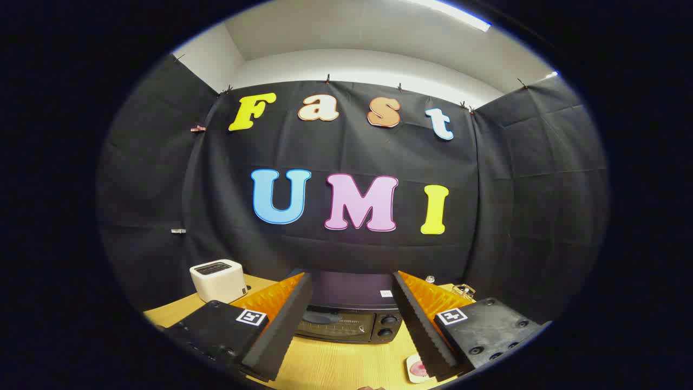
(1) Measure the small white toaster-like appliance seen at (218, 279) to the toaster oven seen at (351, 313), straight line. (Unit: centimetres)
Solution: 43.7 centimeters
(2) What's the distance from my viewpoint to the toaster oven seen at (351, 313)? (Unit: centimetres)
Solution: 31.2 centimeters
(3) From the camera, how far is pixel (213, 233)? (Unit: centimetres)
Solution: 75.4 centimeters
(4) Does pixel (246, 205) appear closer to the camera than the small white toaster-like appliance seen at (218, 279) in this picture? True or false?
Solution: false
